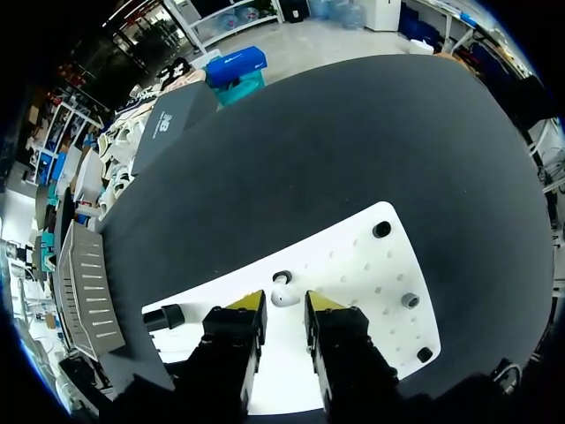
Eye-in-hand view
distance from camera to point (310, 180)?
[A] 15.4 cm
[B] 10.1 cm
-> [A] 15.4 cm
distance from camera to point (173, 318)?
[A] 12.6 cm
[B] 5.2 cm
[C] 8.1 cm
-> [A] 12.6 cm
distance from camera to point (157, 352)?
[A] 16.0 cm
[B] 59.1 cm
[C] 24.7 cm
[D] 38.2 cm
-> [A] 16.0 cm
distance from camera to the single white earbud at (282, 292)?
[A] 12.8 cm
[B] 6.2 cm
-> [A] 12.8 cm
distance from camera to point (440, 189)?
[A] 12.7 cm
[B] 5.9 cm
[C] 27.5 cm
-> [A] 12.7 cm
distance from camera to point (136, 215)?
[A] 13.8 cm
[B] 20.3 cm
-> [B] 20.3 cm
